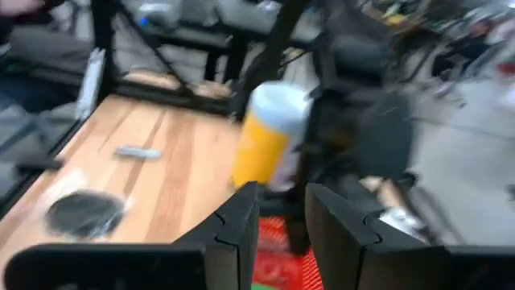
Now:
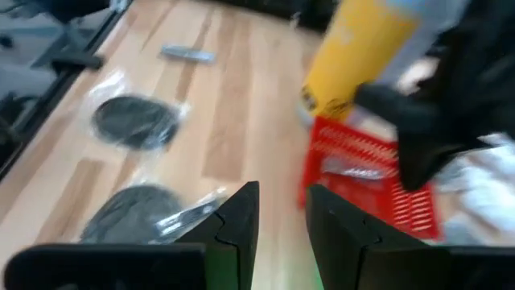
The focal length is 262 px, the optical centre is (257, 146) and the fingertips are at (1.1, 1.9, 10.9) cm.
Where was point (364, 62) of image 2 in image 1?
[264, 161]
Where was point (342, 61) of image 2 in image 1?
[249, 161]
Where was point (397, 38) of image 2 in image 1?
[278, 146]
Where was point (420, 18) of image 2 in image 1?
[288, 135]
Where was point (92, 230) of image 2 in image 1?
out of view
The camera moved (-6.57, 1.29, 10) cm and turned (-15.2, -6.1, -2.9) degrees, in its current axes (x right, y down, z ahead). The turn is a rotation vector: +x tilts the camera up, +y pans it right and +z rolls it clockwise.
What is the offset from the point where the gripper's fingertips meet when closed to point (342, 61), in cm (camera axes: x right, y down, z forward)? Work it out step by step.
In image 1: (249, 161)
Lens distortion: small
Without the rotation = (249, 161) rotated by (15.2, 6.1, 2.9) degrees = (278, 91)
Disparity in x = 278 - 342 = -64 px
Pixels from centre = 278 - 257 = 21 px
Depth = (focal length * move right - pixels from centre * move ahead) / disparity = (262 * (-6.57) - 21 * 10) / (-64) = (-1721.34 - 210) / (-64) = -1931.34 / (-64) = 30.2 cm
Right of the camera = (x - centre x) * depth / focal length = (342 - 257) * 30.2 / 262 = 9.8 cm
Down from the camera = (y - centre y) * depth / focal length = (61 - 146) * 30.2 / 262 = -9.8 cm
Offset = (right, down, depth) - fingertips = (9.8, -9.8, 30.2) - (1.1, 1.9, 10.9) = (8.7, -11.7, 19.3) cm
Between the fingers? no
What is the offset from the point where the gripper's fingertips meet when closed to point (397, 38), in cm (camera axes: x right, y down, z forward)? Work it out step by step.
In image 1: (278, 146)
Lens distortion: small
Without the rotation = (278, 146) rotated by (15.2, 6.1, 2.9) degrees = (310, 76)
Disparity in x = 310 - 397 = -87 px
Pixels from centre = 310 - 257 = 53 px
Depth = (focal length * move right - pixels from centre * move ahead) / disparity = (262 * (-6.57) - 53 * 10) / (-87) = (-1721.34 - 530) / (-87) = -2251.34 / (-87) = 25.9 cm
Right of the camera: about 14.0 cm
Down from the camera: about -10.8 cm
Offset = (right, down, depth) - fingertips = (14.0, -10.8, 25.9) - (1.1, 1.9, 10.9) = (12.9, -12.7, 15.0) cm
Between the fingers? no
